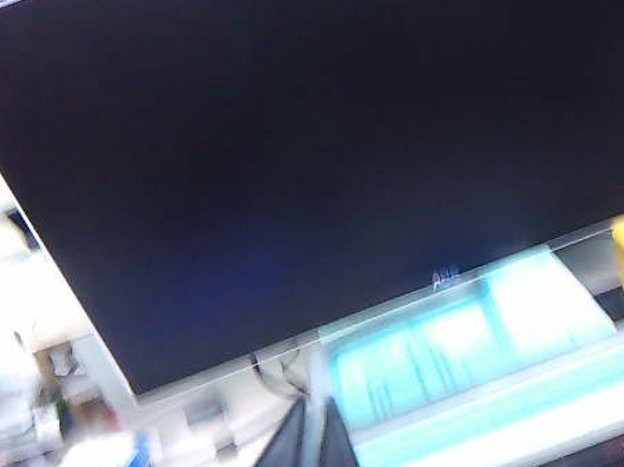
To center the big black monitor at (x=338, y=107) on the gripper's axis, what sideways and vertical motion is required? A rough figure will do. left: 2 centimetres; down: 12 centimetres
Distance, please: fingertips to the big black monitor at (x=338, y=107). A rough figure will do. 36 centimetres
